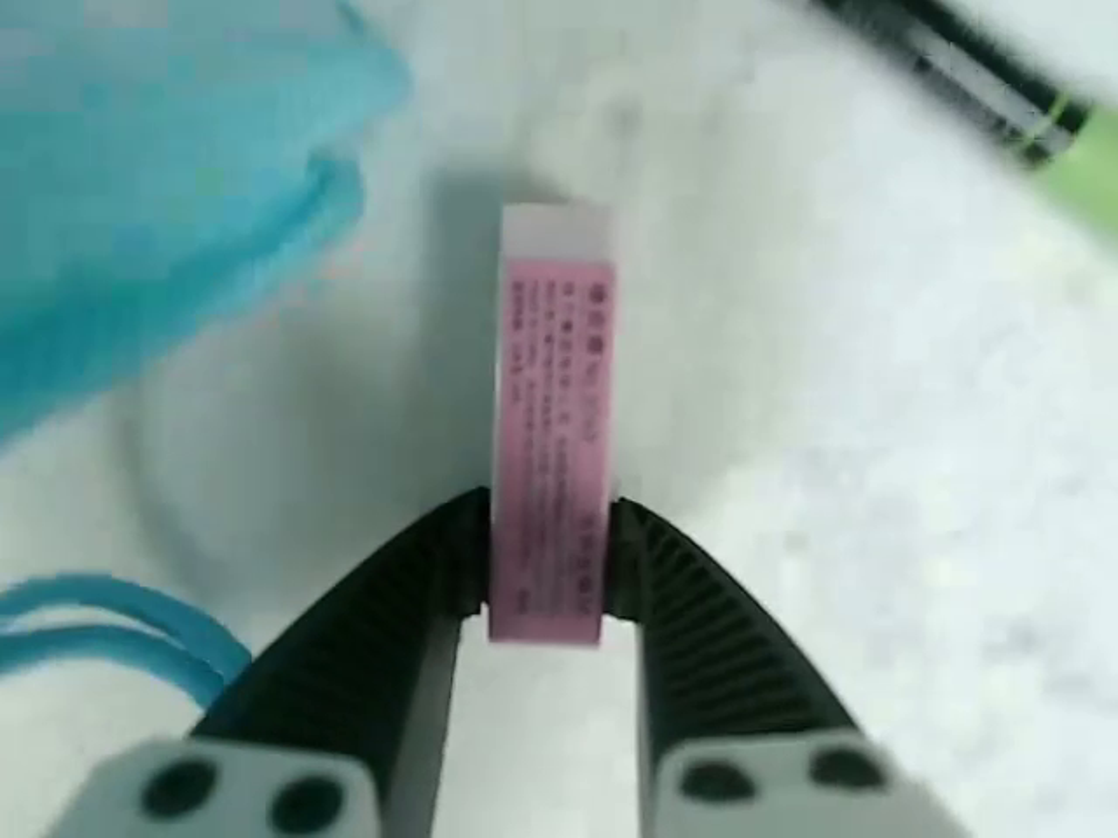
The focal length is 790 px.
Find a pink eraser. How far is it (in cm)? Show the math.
Position in the image: (556, 348)
Endpoints: (545, 642), (560, 204)
Span in the image = sqrt((560 - 545)**2 + (642 - 204)**2) = 438 px
Physical span ~ 6.5 cm
Depth = focal length * physical span / span in the image = 790 * 6.5 / 438 = 11.7 cm
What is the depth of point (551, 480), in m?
0.115
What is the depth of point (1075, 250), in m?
0.118
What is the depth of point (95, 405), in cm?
12.0
